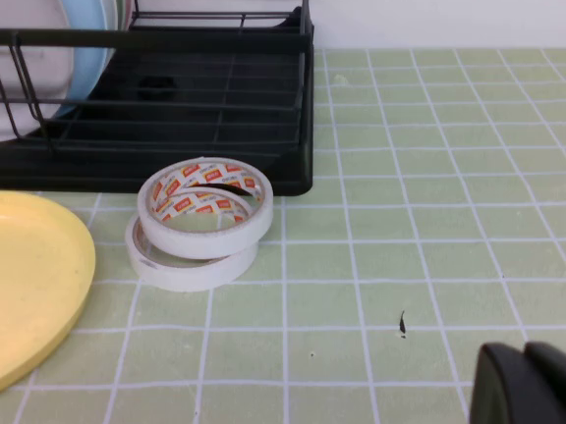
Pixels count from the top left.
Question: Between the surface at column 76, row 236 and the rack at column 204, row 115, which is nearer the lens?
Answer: The surface at column 76, row 236

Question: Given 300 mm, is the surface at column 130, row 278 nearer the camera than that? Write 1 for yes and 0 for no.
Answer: 0

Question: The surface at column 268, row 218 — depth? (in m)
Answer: 0.411 m

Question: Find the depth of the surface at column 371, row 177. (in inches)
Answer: 19.6 in

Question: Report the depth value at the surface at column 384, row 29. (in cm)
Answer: 68.5 cm

